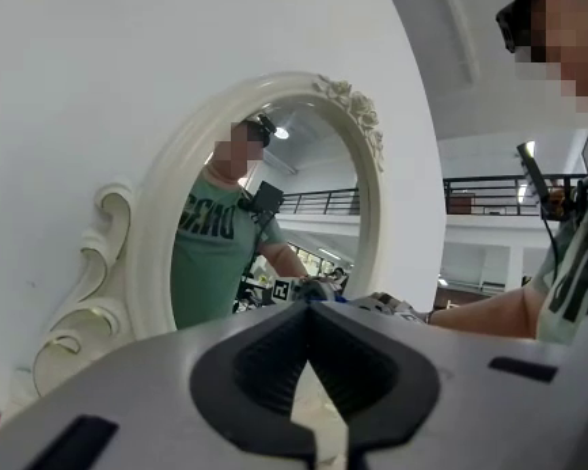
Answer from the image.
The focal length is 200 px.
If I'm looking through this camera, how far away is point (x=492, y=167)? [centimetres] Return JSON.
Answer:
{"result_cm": 360.5}
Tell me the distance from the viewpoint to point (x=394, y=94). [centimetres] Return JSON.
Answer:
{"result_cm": 67.3}
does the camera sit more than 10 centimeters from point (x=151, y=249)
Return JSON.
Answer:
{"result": true}
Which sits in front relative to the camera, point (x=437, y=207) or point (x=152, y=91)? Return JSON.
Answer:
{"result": "point (x=152, y=91)"}
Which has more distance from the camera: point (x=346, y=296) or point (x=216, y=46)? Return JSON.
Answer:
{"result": "point (x=346, y=296)"}
